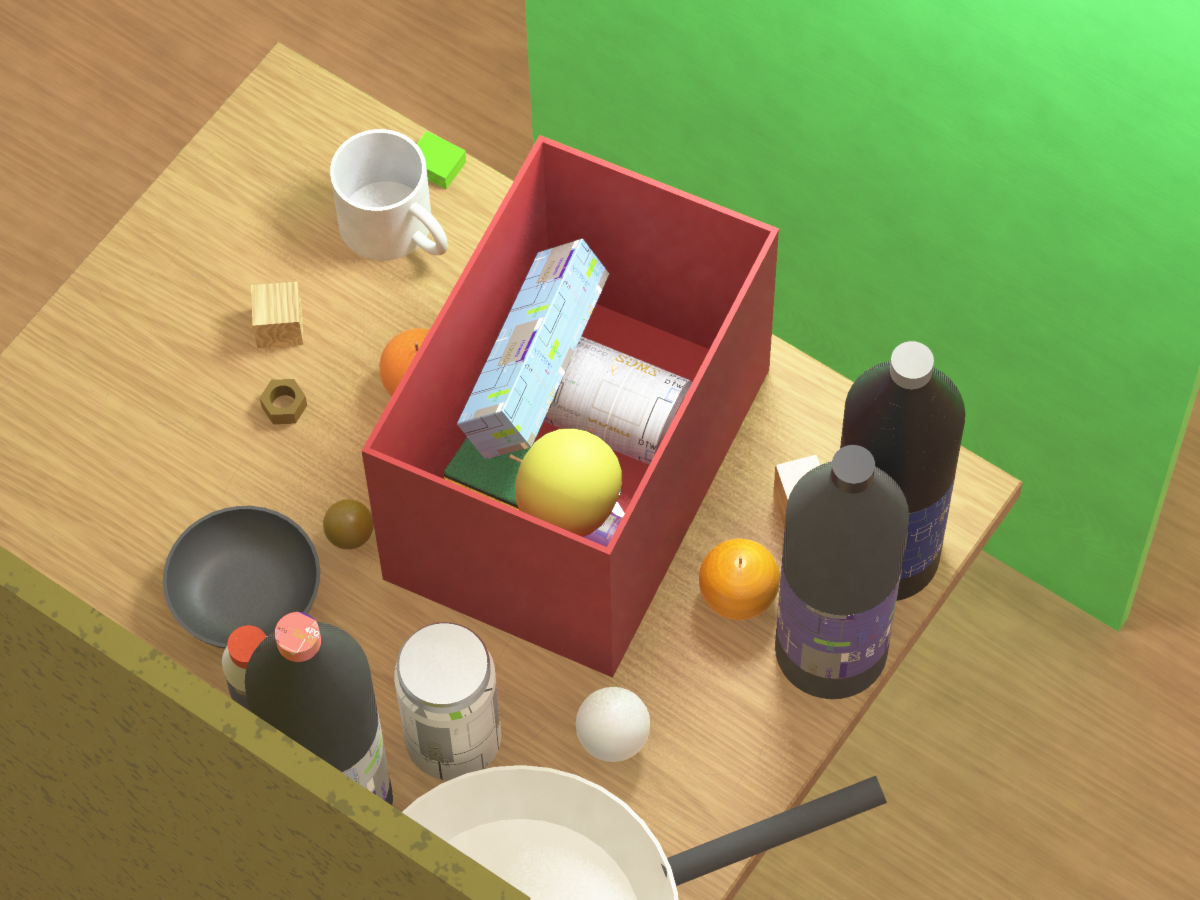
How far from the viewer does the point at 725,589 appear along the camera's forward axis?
254.2 centimetres

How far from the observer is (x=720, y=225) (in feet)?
8.263

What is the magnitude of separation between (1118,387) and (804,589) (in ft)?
2.871

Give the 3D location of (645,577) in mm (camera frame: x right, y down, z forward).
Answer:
(35, 97, 2531)

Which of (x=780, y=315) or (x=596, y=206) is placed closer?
(x=596, y=206)

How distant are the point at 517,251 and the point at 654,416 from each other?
0.168 metres

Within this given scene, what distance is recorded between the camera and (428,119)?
12.839 feet

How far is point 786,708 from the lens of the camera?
2551mm

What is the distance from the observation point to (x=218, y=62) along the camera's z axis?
3.955 meters

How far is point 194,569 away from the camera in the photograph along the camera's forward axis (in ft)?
8.535

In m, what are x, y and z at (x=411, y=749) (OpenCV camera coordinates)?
(-0.143, 0.227, 2.504)

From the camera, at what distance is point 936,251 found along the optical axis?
3.198 m

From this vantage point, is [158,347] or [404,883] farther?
[158,347]

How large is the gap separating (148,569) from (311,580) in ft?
0.440

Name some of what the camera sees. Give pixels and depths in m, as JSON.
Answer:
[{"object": "can", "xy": [617, 399], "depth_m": 2.594}, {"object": "ball", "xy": [348, 524], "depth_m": 2.587}]

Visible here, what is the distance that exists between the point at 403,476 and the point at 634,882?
1.160 feet

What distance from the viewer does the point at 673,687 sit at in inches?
100.79

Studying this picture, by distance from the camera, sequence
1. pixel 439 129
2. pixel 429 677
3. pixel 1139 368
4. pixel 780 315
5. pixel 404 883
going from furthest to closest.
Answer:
pixel 439 129 → pixel 780 315 → pixel 1139 368 → pixel 429 677 → pixel 404 883
